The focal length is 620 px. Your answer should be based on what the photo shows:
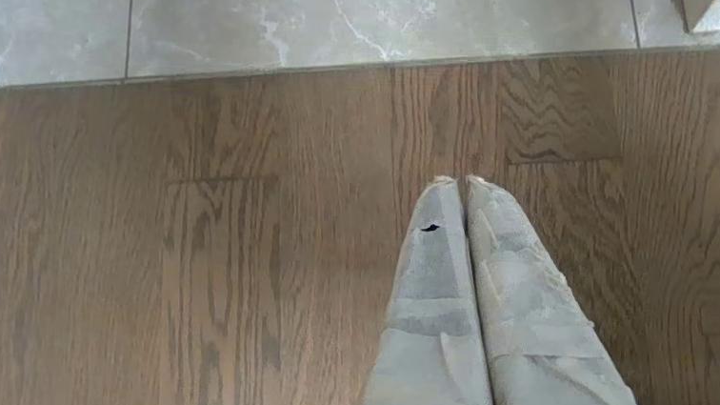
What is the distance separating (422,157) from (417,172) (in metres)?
0.02

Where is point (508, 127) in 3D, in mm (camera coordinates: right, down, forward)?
(170, -85, 705)

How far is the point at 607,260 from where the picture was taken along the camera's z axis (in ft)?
2.15

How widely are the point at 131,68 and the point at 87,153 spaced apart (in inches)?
4.54

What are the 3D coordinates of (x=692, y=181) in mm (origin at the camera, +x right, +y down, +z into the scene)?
(373, -23, 668)

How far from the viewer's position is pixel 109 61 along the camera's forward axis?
0.77 m

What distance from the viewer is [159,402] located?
654 millimetres

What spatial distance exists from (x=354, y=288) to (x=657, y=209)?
1.134ft

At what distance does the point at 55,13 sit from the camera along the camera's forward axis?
2.610 ft

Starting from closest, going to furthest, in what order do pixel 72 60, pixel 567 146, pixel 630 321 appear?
1. pixel 630 321
2. pixel 567 146
3. pixel 72 60

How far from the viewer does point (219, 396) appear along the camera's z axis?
2.133 ft

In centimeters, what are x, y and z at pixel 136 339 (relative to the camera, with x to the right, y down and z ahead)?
(-23.7, 14.8, 67.4)

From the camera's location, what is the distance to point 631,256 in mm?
653

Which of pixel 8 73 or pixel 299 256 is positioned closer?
pixel 299 256

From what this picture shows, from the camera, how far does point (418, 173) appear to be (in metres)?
0.70

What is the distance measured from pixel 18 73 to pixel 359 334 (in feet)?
1.69

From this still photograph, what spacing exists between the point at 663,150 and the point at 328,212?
1.264 ft

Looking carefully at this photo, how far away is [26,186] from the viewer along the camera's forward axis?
0.73 m

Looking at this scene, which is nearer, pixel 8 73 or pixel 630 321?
pixel 630 321

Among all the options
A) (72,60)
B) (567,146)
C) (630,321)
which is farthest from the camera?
(72,60)

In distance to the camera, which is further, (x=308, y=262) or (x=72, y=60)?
(x=72, y=60)

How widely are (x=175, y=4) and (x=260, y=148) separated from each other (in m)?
0.22

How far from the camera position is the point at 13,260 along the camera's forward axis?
71.2 centimetres
